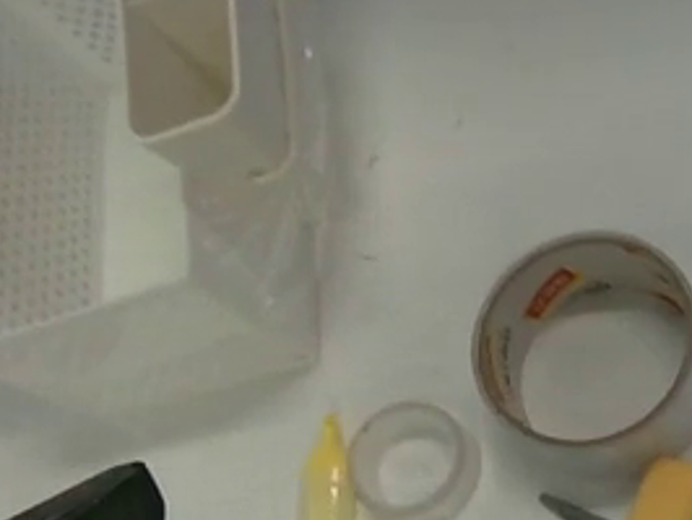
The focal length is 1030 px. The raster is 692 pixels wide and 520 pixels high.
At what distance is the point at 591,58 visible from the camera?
1.518 feet

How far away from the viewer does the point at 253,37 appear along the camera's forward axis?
0.391m

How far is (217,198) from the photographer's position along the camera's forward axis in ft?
1.329

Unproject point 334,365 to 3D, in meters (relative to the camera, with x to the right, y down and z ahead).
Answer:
(-0.004, 0.047, 0.457)

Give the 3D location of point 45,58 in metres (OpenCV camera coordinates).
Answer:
(-0.149, -0.100, 0.550)

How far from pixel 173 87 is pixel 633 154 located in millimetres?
190

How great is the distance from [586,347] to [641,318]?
25 millimetres

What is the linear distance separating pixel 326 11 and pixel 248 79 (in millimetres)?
181

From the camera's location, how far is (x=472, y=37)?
49.8 cm

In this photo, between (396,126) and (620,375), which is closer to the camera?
(620,375)

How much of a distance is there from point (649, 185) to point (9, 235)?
0.286m

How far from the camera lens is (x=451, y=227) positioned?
45.8 cm

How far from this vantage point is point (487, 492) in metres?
0.399

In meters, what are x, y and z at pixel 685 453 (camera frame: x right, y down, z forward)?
(0.127, 0.072, 0.370)

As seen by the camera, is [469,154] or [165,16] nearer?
[165,16]

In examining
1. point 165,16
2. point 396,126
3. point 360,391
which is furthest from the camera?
point 396,126

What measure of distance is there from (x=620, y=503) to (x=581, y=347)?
0.066m

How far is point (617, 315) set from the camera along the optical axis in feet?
1.328

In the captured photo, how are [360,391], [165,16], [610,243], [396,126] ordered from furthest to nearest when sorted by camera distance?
[396,126] → [360,391] → [165,16] → [610,243]

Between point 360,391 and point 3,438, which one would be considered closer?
point 360,391

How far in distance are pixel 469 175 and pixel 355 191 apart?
0.057m

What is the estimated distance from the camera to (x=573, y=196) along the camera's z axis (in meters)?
0.437

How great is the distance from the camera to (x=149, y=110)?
0.397m
